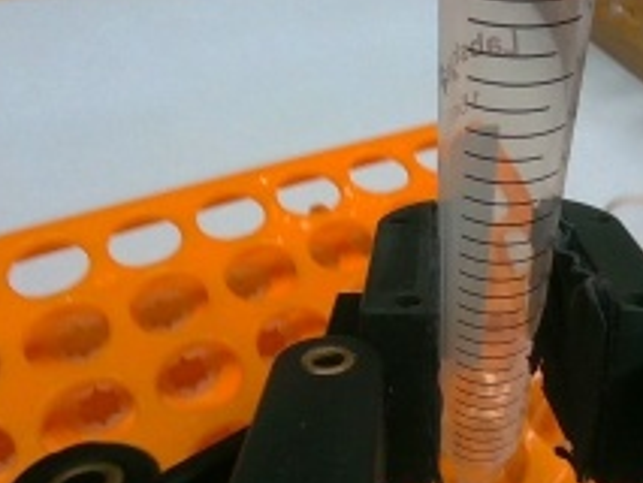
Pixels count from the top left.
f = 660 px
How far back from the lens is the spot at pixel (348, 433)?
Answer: Its depth is about 6.1 centimetres.
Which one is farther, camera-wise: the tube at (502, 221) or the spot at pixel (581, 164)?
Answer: The spot at pixel (581, 164) is the more distant one.
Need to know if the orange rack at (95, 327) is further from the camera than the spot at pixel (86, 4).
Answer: nope
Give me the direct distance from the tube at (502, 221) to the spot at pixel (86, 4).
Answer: Estimated: 33.6 centimetres.
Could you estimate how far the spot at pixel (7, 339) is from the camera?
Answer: Close to 15.6 centimetres.
